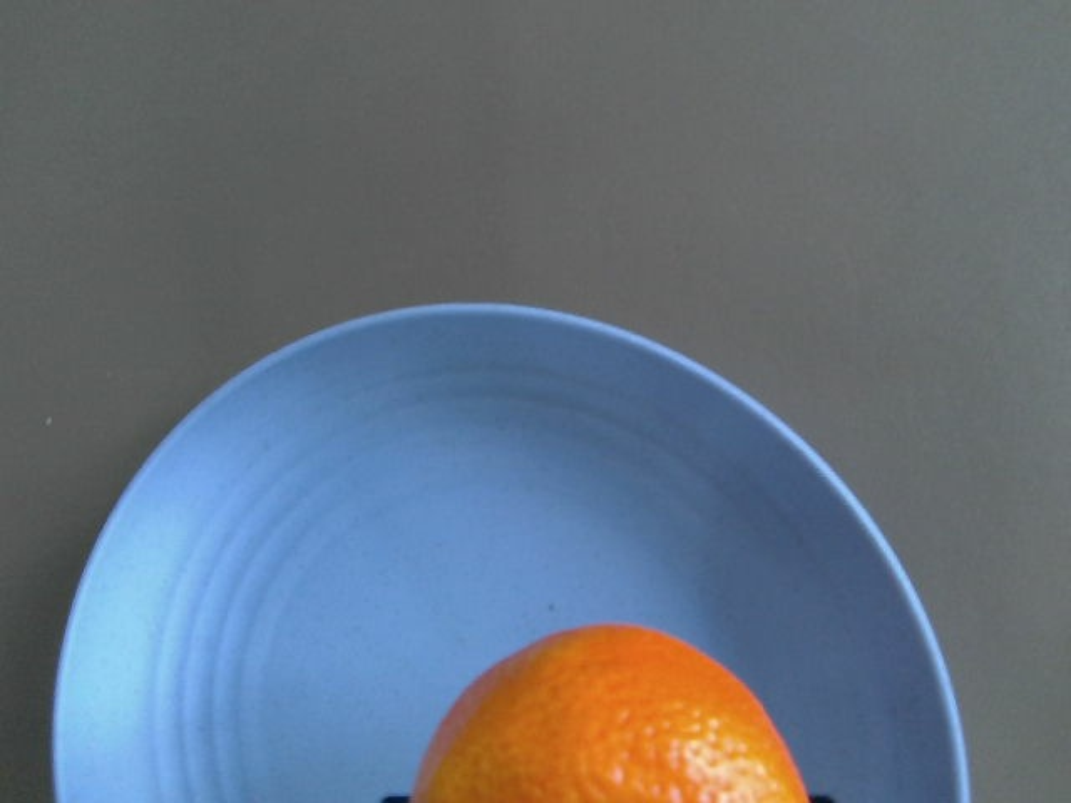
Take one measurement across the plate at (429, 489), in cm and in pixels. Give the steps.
Physical size ~ 20.5 cm
Opposite edges: (94, 553), (891, 553)
Size in the image = 891 - 94 = 797 px
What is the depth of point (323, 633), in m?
0.225
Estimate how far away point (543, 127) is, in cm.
22.3
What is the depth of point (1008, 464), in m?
0.196
